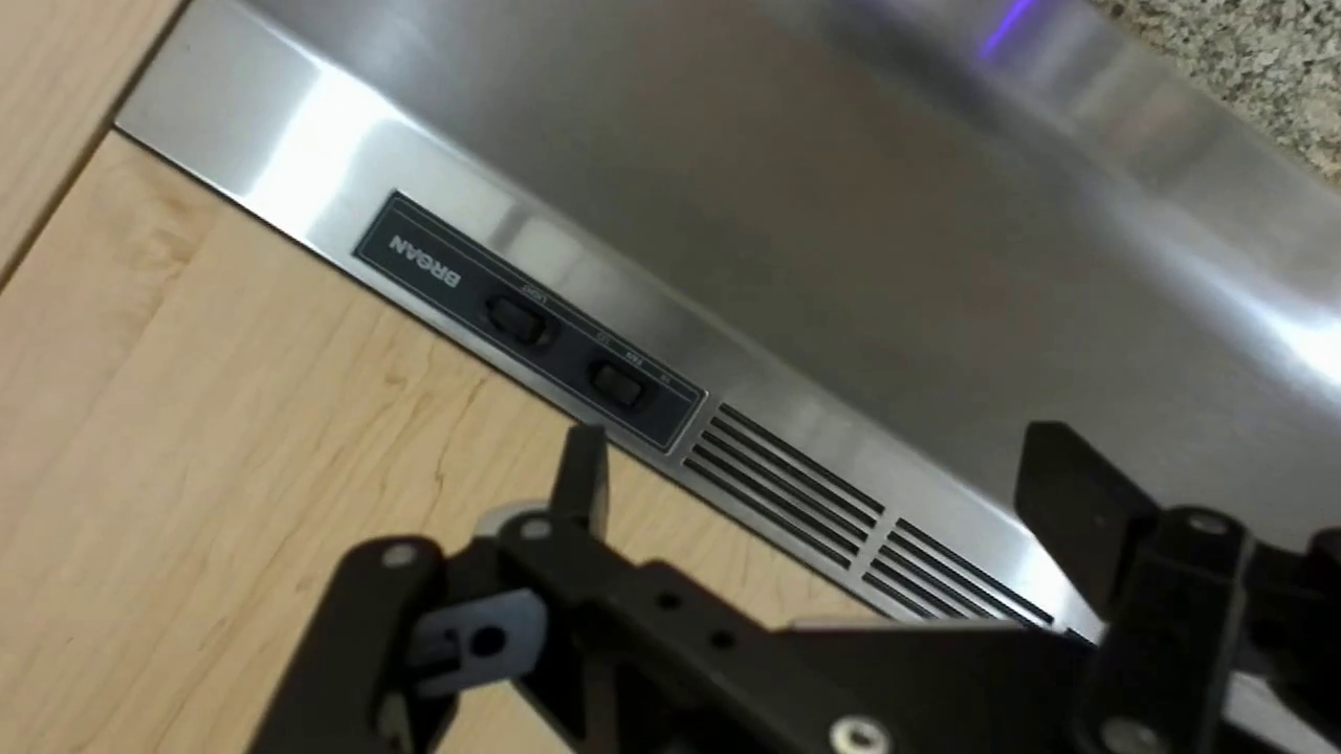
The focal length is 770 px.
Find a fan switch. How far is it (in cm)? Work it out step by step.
Position in the image: (616, 385)
Opposite edges: (592, 371), (639, 399)
Apparent size = sqrt((639 - 592)**2 + (399 - 371)**2) = 55 px
True size ~ 2.1 cm
Depth = focal length * true size / apparent size = 770 * 2.1 / 55 = 29.4 cm
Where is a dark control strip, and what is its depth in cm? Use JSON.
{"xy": [570, 346], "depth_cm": 29.9}
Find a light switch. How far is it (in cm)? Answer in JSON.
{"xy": [517, 319], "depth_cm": 29.6}
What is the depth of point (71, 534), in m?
0.285
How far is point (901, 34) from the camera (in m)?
0.235
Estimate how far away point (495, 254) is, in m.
0.296
